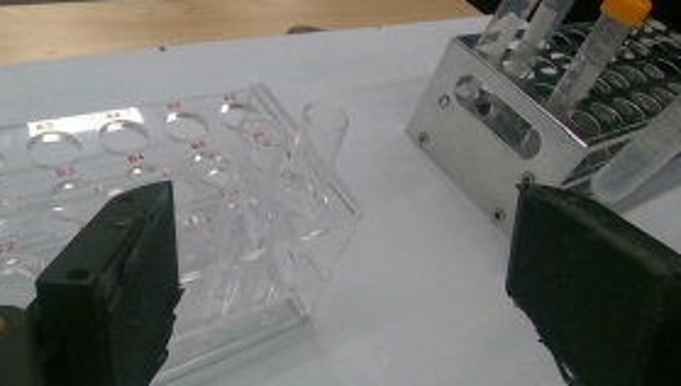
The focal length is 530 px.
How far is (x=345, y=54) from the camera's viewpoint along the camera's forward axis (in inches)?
16.49

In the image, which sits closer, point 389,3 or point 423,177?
point 423,177

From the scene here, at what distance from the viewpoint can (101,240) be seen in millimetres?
74

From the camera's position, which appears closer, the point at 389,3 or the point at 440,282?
the point at 440,282

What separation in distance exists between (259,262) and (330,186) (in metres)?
0.038

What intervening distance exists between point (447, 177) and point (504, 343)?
11.8cm

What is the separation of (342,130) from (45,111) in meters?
0.199

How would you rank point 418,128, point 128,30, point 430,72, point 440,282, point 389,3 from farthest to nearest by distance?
point 389,3 > point 430,72 > point 128,30 > point 418,128 > point 440,282

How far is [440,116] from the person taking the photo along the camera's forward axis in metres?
0.341

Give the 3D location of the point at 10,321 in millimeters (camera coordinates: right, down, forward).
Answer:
(-42, 16, 63)

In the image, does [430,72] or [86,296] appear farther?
[430,72]

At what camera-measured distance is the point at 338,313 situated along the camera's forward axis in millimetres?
247

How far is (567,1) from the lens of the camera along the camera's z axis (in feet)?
1.062

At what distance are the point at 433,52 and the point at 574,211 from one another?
398 millimetres

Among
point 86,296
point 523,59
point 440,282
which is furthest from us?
point 523,59

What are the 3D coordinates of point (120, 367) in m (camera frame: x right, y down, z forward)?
(-0.029, 0.023, 0.068)

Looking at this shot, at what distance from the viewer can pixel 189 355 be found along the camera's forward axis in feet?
0.676

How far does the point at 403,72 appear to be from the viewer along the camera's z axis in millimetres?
428

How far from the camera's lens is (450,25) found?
519 mm

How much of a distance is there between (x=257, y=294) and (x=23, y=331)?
0.146m

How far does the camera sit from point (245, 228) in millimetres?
175

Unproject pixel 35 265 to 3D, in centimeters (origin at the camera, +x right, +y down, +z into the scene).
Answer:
(-8.5, 2.0, 14.0)

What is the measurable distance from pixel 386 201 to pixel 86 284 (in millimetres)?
258
